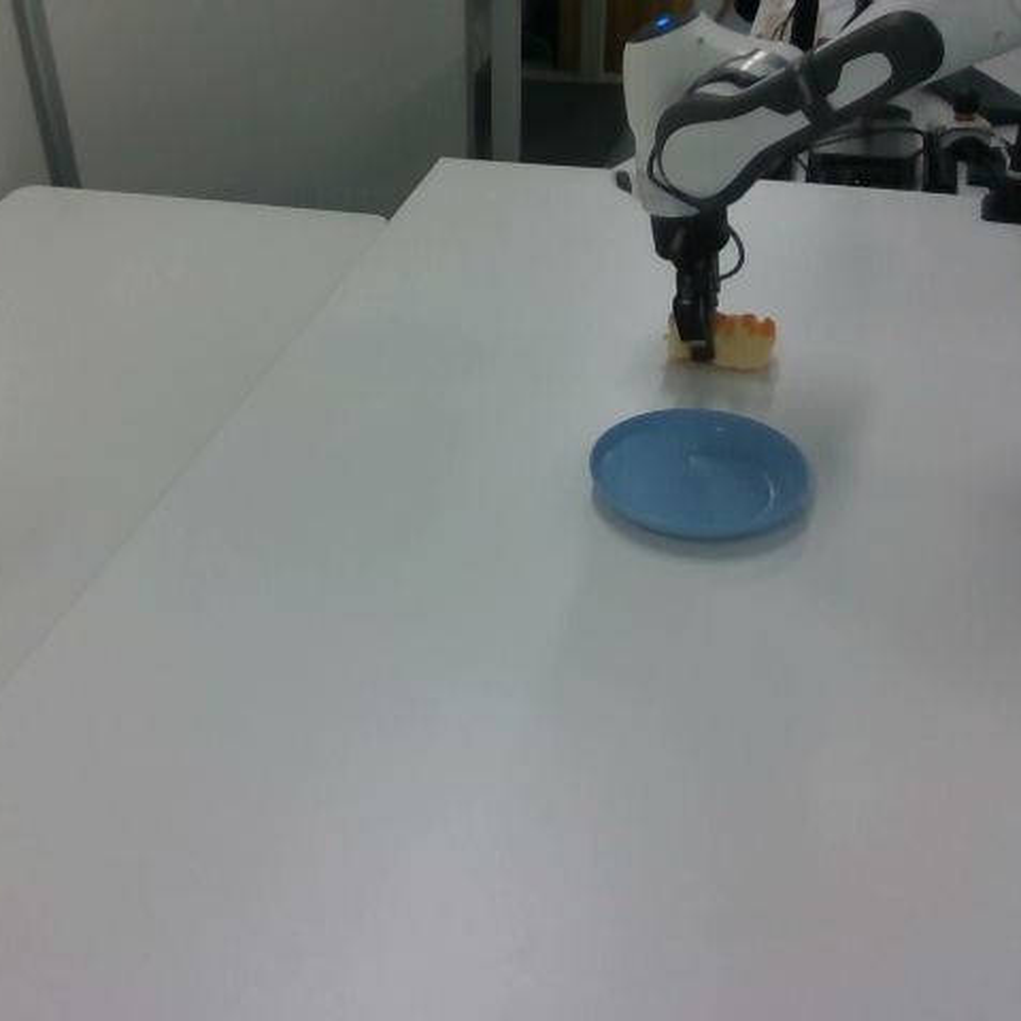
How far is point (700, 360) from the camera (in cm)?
139.4
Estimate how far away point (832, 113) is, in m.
1.04
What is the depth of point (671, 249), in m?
1.31
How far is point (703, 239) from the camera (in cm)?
129.4
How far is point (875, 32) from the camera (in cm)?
99.6
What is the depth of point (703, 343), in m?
1.37
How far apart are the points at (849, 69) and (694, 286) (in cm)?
33.2
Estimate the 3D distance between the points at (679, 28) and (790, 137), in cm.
17.8
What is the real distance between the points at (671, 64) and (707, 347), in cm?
31.6
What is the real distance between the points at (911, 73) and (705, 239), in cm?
31.4
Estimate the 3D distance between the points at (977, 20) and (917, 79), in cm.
5.6
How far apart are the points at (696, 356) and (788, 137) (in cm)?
34.3
